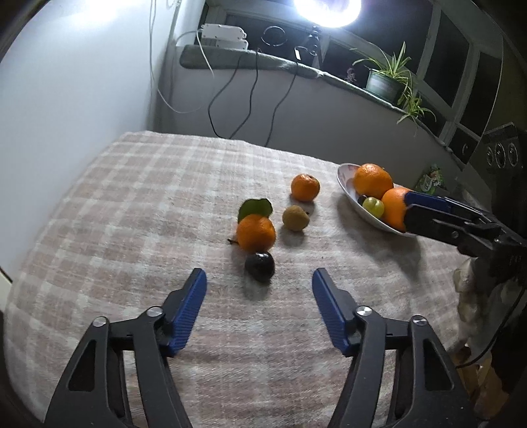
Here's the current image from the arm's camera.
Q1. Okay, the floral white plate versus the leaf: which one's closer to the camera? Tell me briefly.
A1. It's the leaf.

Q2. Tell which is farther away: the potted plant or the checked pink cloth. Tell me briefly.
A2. My answer is the potted plant.

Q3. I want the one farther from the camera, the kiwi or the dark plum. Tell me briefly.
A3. The kiwi, it's more distant.

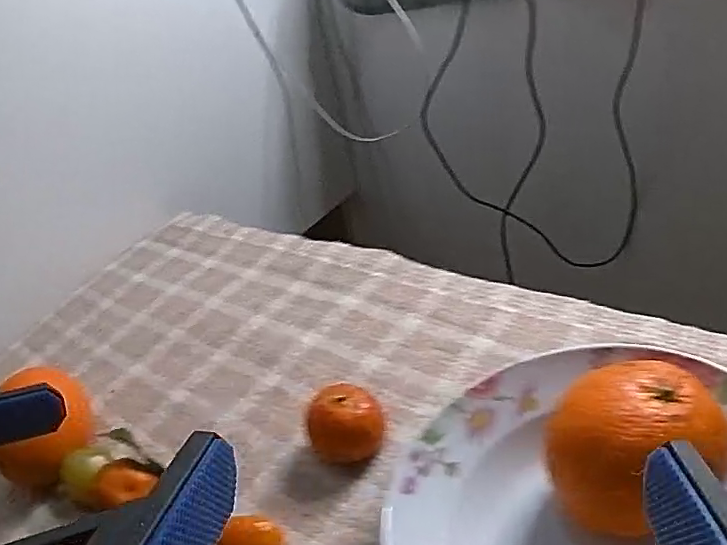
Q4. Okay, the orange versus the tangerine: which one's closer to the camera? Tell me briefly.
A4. It's the orange.

